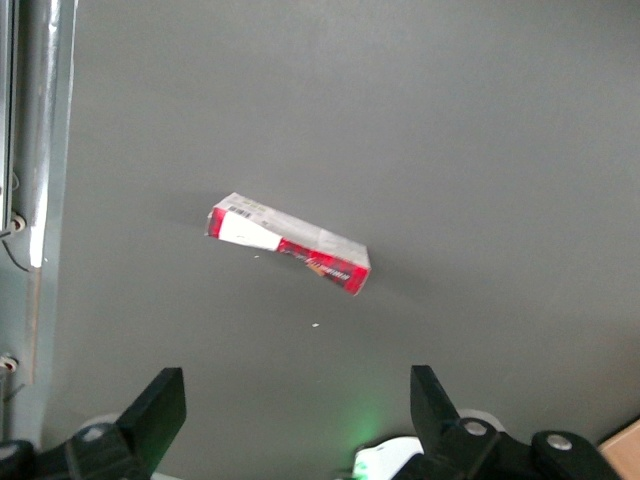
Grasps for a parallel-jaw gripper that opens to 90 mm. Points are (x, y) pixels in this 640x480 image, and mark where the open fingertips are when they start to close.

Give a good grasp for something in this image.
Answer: [[287, 263], [294, 215]]

